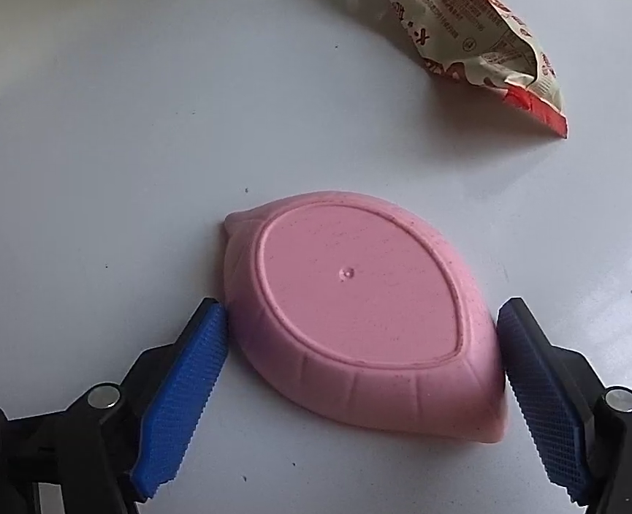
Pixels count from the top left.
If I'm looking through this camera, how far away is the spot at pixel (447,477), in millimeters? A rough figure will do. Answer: Around 105mm.
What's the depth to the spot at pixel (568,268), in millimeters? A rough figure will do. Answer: Around 126mm.
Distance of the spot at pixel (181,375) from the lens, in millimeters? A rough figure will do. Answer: Around 91mm.
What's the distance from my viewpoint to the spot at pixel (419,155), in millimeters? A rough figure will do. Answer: Around 149mm.
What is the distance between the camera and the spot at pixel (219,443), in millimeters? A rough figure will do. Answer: Around 115mm.
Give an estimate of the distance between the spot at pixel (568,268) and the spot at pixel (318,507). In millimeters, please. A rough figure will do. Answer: Around 102mm.
